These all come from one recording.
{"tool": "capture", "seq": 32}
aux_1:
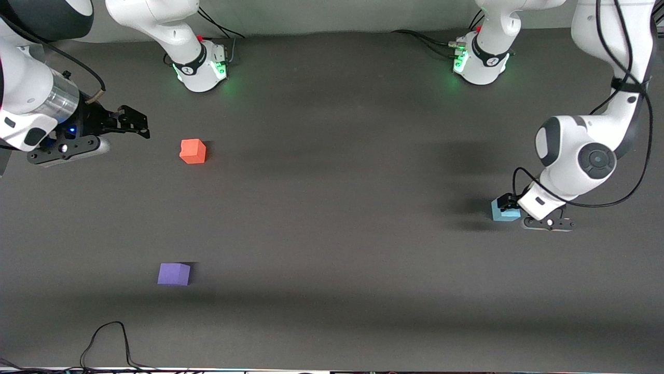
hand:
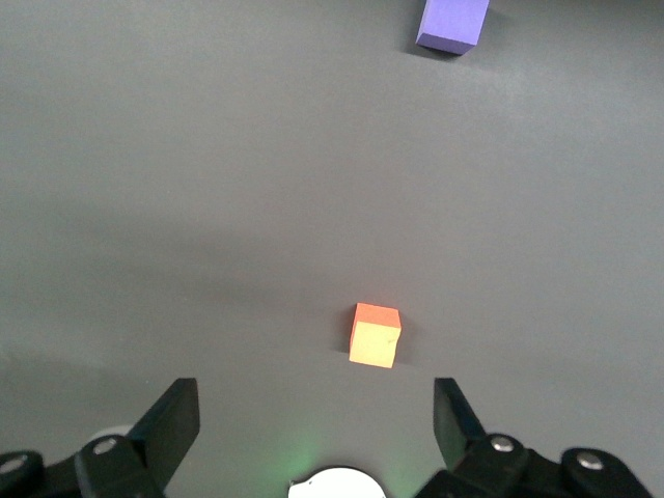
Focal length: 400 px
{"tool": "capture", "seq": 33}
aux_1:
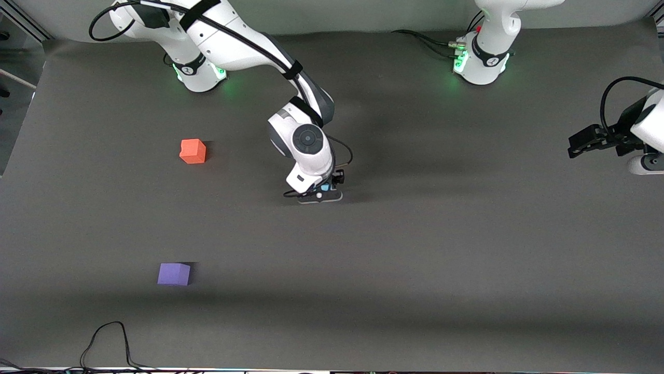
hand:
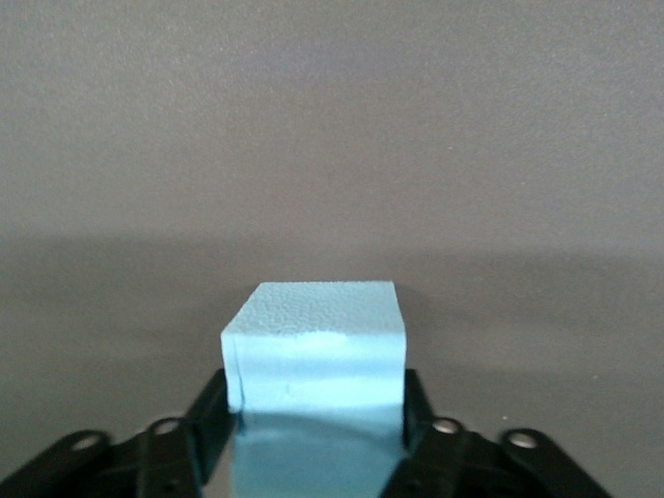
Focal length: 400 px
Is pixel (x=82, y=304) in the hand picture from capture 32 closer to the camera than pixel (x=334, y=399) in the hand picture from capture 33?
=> no
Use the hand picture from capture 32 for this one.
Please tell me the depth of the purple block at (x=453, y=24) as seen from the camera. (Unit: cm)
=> 43.8 cm
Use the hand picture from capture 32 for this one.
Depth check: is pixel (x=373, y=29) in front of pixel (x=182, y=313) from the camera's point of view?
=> yes
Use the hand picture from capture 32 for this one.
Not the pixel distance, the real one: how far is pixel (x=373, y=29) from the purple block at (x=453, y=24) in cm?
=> 10.3 cm
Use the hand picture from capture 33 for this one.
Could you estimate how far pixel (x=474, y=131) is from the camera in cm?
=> 16.1 cm
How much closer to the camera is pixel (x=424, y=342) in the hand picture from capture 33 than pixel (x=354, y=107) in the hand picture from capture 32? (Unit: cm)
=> 34.0 cm
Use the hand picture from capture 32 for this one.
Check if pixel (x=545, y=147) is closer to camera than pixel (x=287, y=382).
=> yes
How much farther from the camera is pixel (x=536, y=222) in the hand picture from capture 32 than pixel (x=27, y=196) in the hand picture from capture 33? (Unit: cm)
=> 37.5 cm
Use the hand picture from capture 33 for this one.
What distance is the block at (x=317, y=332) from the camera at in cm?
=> 12.7 cm
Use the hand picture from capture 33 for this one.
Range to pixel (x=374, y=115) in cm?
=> 16.1 cm
